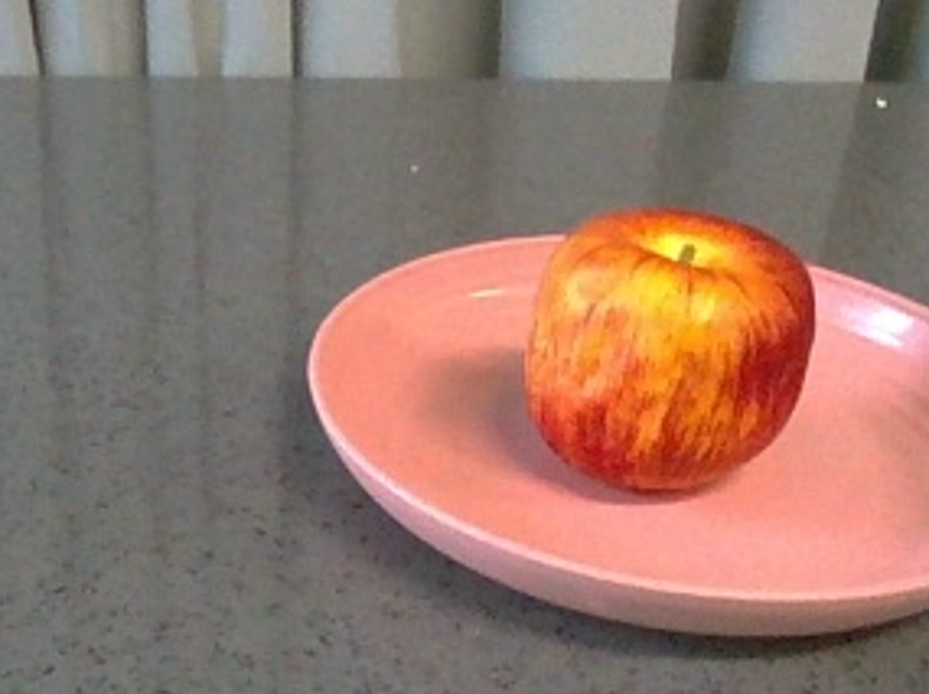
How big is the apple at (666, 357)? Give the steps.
Real size ≈ 7.2 cm
Endpoints: (645, 489), (691, 213)
Size in the image = √((691 - 645)² + (489 - 213)²) = 280 px
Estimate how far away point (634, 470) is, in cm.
32.2
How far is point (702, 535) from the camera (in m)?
0.324
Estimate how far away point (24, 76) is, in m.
0.722
